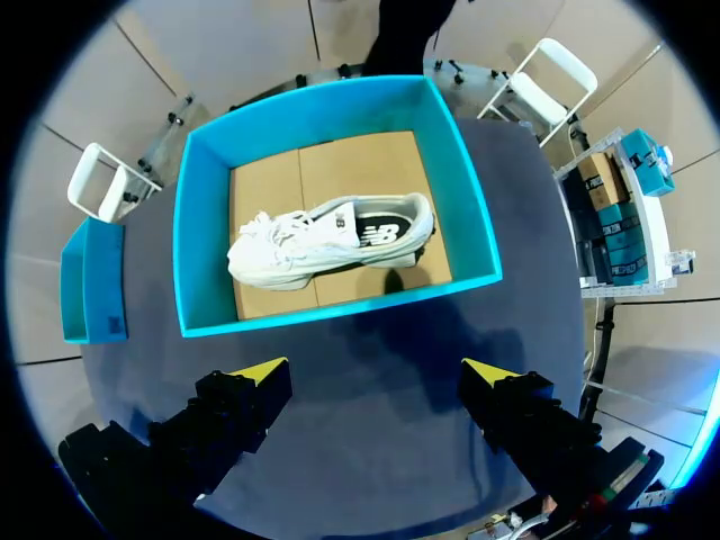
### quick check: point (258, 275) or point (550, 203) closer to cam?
Point (258, 275)

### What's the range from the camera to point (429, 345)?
13.9 inches

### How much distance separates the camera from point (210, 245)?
11.6 inches

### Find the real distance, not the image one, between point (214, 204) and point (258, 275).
6.2 inches

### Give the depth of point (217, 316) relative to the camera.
11.2 inches

